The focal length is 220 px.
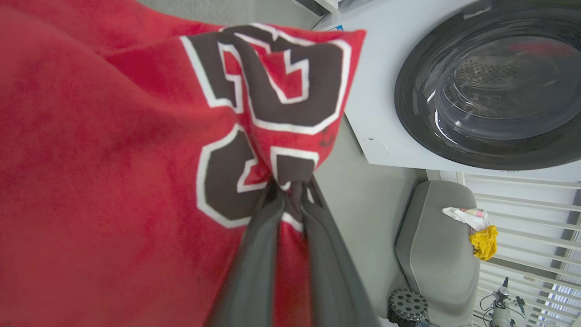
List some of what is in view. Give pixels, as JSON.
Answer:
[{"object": "garment", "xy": [113, 173]}]

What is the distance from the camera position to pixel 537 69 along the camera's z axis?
41.1cm
